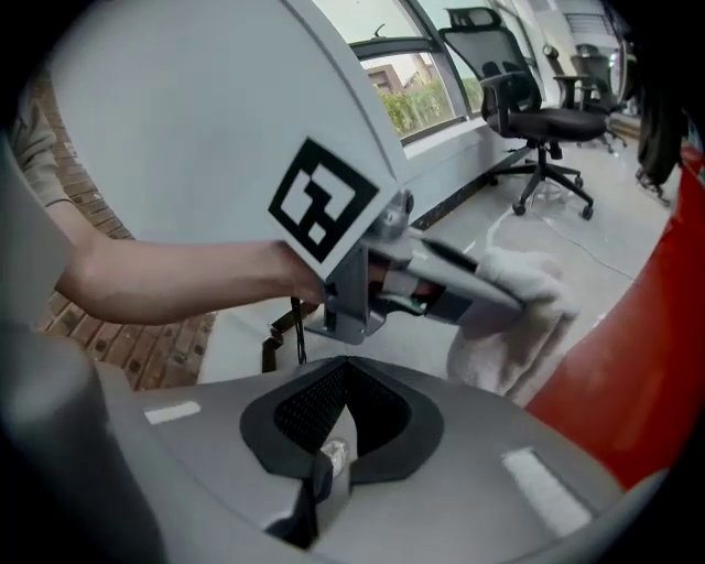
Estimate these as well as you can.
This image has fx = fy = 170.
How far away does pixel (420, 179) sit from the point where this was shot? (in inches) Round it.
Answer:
27in
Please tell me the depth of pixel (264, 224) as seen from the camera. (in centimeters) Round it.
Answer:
60cm
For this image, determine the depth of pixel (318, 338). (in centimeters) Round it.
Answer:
73cm
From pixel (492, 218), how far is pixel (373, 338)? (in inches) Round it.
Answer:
32in
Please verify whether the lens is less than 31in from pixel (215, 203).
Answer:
Yes
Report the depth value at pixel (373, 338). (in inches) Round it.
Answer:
24in
